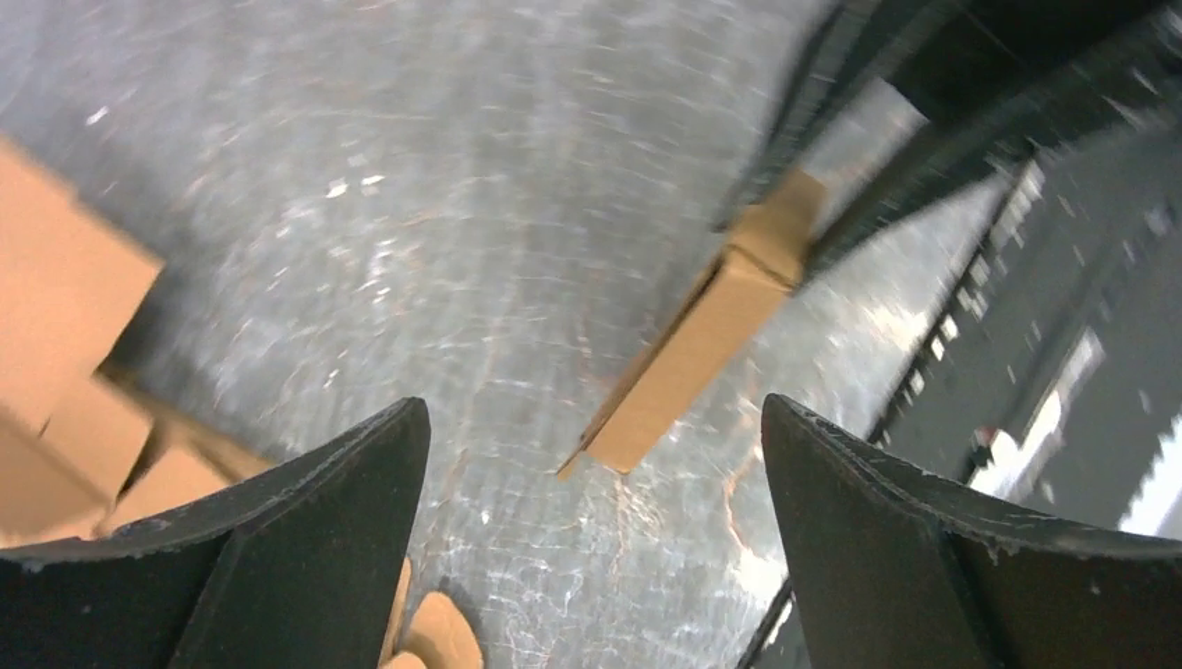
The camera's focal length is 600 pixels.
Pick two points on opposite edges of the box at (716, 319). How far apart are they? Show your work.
True span ≈ 13.9 cm
Edges: (609, 465), (818, 183)
Span in the image = √((818 - 609)² + (465 - 183)²) = 351 px
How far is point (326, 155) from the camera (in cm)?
38.9
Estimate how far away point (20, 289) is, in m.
0.344
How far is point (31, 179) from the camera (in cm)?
33.7
